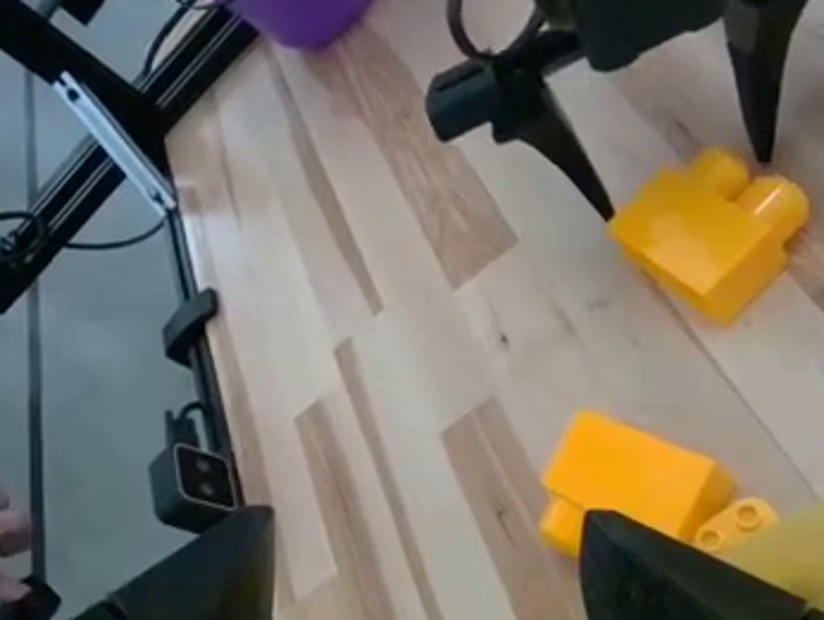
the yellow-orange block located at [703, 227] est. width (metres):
0.07
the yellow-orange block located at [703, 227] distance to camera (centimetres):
33
